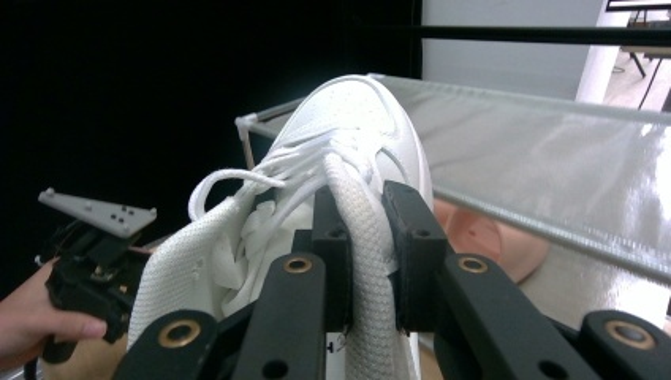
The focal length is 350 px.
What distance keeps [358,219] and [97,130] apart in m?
1.24

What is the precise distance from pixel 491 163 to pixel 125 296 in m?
0.34

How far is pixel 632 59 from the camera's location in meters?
3.26

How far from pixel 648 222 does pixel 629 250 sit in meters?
0.04

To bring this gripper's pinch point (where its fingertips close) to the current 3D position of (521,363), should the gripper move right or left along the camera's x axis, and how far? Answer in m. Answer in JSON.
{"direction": "right", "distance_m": 0.017}

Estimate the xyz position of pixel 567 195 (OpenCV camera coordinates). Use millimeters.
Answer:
(172, 5, 252)

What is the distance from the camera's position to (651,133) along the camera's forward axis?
0.32m

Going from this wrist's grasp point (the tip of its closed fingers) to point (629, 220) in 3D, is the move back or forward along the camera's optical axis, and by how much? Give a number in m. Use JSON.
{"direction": "forward", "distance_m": 0.108}

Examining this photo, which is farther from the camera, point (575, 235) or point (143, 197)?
point (143, 197)

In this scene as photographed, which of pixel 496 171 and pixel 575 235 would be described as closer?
pixel 575 235

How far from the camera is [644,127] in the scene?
327 mm

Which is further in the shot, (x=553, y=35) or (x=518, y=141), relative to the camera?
(x=553, y=35)

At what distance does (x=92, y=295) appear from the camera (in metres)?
0.28

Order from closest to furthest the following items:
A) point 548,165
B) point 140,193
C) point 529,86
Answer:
point 548,165, point 140,193, point 529,86

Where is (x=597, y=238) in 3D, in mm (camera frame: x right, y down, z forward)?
(160, 30, 208)

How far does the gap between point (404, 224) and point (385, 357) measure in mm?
30

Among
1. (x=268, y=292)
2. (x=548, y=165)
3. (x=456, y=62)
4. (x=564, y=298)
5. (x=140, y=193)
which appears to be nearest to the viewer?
(x=268, y=292)

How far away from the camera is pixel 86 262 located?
0.30 meters

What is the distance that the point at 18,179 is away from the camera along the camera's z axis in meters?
0.98

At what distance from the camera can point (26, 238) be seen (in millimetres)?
1037

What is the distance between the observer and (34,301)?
27.8 centimetres

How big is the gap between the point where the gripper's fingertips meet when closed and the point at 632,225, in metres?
0.21

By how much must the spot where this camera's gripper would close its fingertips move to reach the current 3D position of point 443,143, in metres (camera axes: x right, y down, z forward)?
(0.103, -0.054, 0.239)

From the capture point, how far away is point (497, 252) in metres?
0.43

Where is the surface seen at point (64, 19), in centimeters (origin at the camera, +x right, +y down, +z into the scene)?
(-72.3, -45.3, 91.2)

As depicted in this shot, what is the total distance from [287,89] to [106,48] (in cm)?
65.3

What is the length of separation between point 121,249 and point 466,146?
336 millimetres
